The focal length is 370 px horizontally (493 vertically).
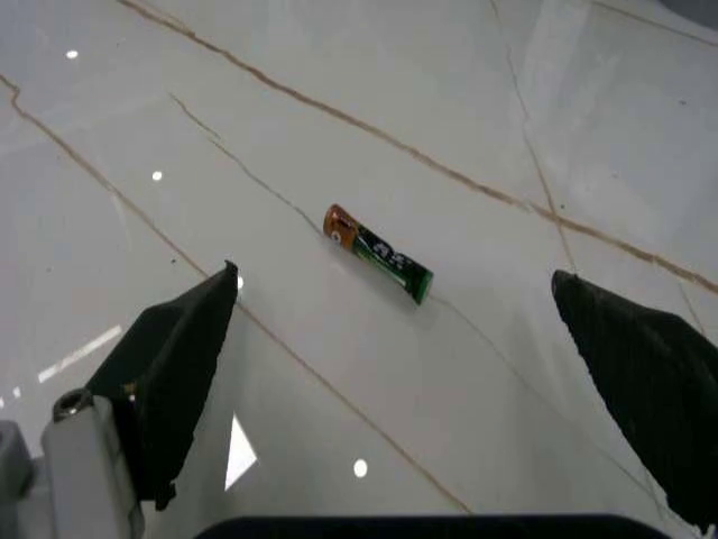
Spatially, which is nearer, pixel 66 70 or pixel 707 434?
pixel 707 434

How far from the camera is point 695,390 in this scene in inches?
2.76

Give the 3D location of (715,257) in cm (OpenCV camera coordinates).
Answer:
(15.4, -0.5, 15.3)

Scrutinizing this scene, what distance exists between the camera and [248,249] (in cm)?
13.8

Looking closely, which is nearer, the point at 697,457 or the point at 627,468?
the point at 697,457

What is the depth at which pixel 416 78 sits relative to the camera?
22.2 centimetres

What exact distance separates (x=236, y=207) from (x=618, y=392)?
136 mm

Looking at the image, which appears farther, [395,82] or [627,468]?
[395,82]

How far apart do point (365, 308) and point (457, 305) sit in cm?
3.3

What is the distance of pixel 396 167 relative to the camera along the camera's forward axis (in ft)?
0.56

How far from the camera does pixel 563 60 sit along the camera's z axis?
0.828 ft

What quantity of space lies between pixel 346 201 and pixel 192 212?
0.06 metres

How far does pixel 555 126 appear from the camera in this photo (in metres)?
0.20

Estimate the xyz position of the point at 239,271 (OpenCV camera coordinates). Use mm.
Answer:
(-42, -1, 132)

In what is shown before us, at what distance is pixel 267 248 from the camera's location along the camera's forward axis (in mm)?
138

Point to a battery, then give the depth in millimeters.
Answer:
[378, 254], 130 millimeters

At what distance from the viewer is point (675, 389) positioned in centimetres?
7.4

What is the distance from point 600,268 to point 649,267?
2.2 cm
